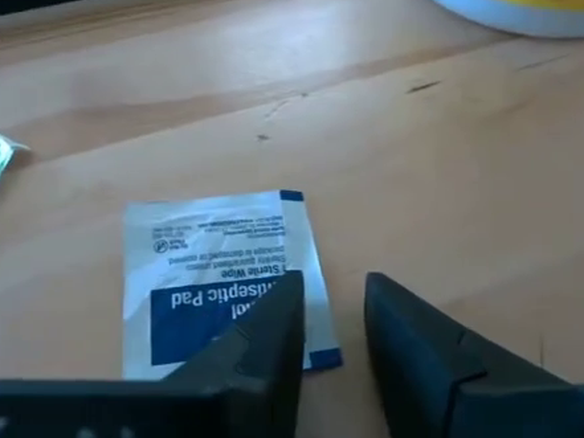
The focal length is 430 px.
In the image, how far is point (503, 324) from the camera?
0.110 meters

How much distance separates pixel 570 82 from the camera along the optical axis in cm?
16.0

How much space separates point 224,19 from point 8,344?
14.2 cm

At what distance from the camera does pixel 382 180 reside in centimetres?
13.5

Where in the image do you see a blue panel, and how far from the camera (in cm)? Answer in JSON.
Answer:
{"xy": [212, 291], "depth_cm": 11.4}

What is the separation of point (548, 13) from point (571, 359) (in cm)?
12.2

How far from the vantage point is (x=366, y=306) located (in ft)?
0.338

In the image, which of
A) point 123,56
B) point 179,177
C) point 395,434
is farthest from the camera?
point 123,56

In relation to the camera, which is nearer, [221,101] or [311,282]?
[311,282]

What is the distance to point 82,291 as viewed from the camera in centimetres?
11.5

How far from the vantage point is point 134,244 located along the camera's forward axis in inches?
4.82

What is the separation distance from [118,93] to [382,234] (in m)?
0.106

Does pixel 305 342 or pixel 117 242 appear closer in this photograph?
pixel 305 342

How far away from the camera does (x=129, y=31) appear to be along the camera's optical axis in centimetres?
17.4

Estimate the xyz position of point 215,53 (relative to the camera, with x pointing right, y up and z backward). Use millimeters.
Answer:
(-30, 64, -167)

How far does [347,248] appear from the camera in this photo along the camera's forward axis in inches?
4.81

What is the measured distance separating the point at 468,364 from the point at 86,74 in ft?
0.526

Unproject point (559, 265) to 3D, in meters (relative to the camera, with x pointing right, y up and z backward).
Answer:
(0.076, -0.013, -0.119)
